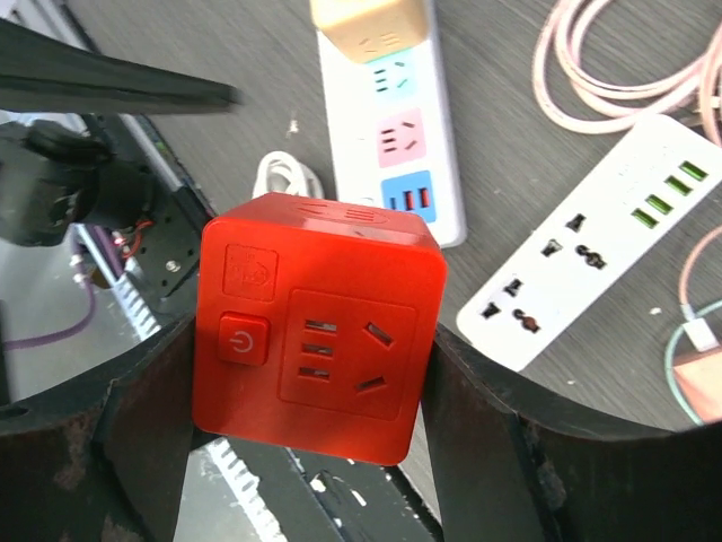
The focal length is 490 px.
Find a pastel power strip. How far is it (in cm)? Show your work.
Position in the image: (665, 166)
Edge pixels: (559, 207), (623, 273)
Size in pixels = √((623 - 559)² + (273 - 207)²) = 92 px
True size ≈ 4.9 cm
Depth = focal length × true size / size in pixels = 490 × 4.9 / 92 = 26.1 cm
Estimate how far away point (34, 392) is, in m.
0.532
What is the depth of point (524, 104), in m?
0.311
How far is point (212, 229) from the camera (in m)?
0.117
